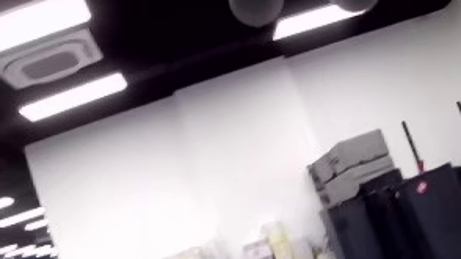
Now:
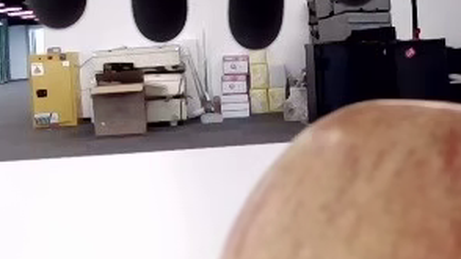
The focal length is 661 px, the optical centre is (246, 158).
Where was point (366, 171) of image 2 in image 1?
out of view
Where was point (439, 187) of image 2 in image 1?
out of view
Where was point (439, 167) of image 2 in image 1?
out of view
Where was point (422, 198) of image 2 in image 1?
out of view
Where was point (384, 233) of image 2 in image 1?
out of view
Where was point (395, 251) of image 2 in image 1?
out of view
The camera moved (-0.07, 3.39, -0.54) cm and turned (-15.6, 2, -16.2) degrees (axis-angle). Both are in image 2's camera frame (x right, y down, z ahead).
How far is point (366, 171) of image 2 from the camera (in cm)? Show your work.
In image 1: out of view, so can't triangulate
Depth by eye ≈ 8.6 cm
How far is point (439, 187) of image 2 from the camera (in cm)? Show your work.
In image 1: out of view, so can't triangulate
Depth by eye ≈ 8.0 cm
